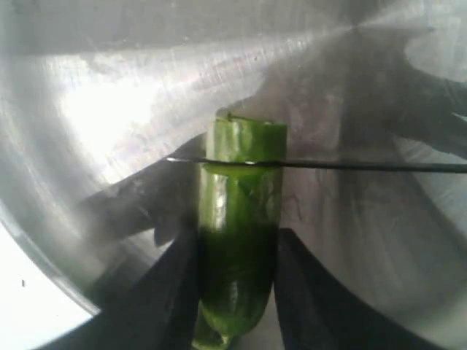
To line the gripper up with the plate at [103, 131], it needs to move 4.4 cm to the left.
Projected onto the approach axis, the distance from the fingertips to the plate at [103, 131] comes to 1.2 cm.
To aim the arm at the vegetable at [240, 241], jog it 0.1 cm to the right and 1.5 cm up.
The distance from the camera to the vegetable at [240, 241] is 10.1 cm.
According to the wrist camera, the plate at [103, 131] sits relative to the claw's center line at 3.9 cm up.
